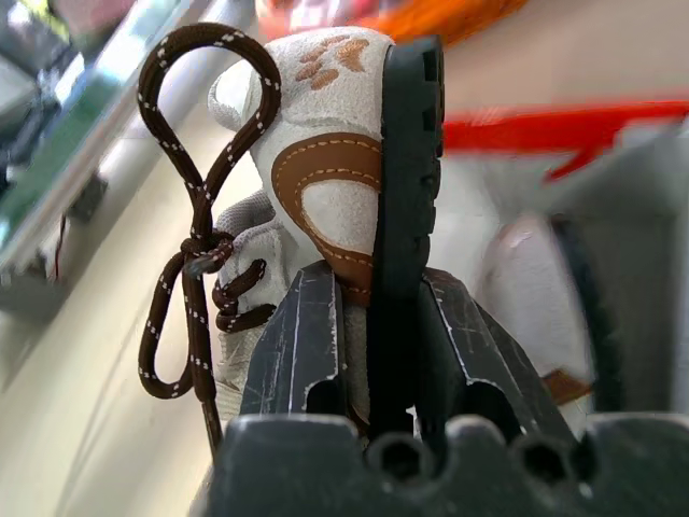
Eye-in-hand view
Locate a white shoe with one point. If something is missing from the image, reply absent.
328,162
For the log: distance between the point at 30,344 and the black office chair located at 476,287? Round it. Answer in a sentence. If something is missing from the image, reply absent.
absent
Quick check: how far is the point at 612,430 from the point at 496,372? Roughly is fine. Tell me briefly.
About 17 millimeters, straight-line.
